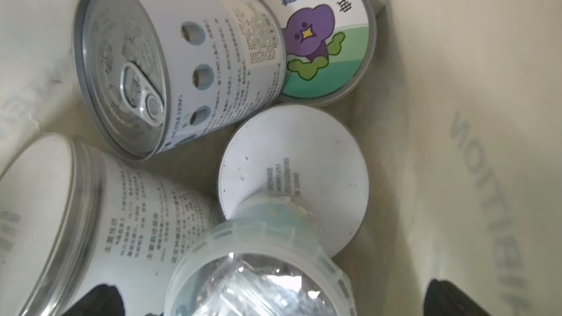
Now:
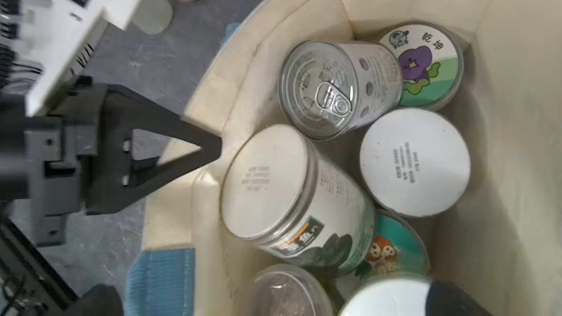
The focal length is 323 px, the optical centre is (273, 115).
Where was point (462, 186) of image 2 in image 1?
[356, 225]
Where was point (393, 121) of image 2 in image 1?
[269, 124]
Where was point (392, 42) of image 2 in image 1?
out of view
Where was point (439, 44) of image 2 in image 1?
[345, 4]
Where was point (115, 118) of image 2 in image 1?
moved
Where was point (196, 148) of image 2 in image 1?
moved
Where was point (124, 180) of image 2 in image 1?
moved
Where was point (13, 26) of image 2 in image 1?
moved
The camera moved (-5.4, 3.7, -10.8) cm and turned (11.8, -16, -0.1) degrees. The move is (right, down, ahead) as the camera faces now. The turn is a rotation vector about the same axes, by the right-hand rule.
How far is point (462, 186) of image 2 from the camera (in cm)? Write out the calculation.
Same point in image 1: (356, 225)
Lens distortion: small, but non-square pixels can throw off triangulation
Depth ≈ 24.9 cm
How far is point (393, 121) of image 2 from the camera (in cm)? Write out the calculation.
Same point in image 1: (269, 124)
Lens distortion: small
Without the rotation = (269, 124) rotated by (-11.8, 16, 0.1) degrees = (363, 194)
Disparity in y = 194 - 121 = 73 px
Pixels from centre = 194 - 115 = 79 px
Depth = (focal length × move down - pixels from centre × move ahead) / disparity = (323 × 3.7 - 79 × (-10.8)) / 73 = (1195.1 - (-853.2)) / 73 = 2048.3 / 73 = 28.1 cm
